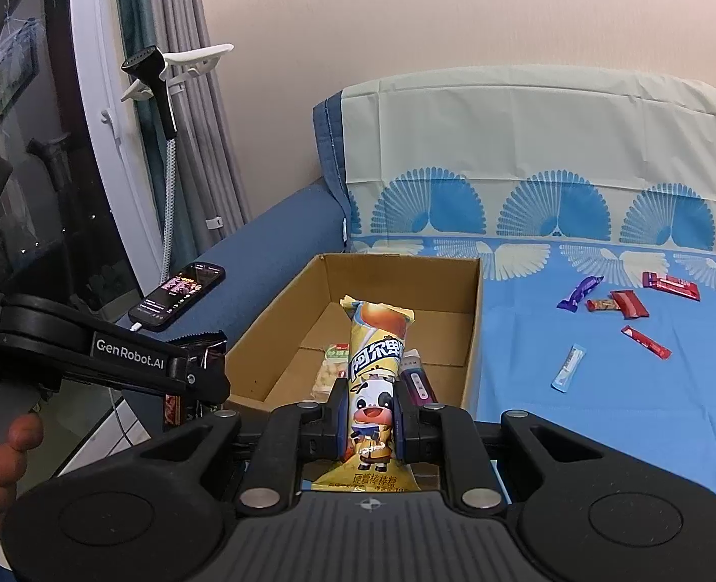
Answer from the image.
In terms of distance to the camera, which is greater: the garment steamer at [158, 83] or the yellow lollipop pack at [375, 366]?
Probably the garment steamer.
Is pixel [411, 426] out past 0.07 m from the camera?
Yes
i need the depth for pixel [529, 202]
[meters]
Pixel [529, 202] sits about 0.773 m away.
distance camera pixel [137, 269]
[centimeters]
I'd estimate 117.0 cm.
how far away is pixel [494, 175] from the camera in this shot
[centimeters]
Estimated at 78.2 cm.
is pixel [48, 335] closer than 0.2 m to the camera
Yes
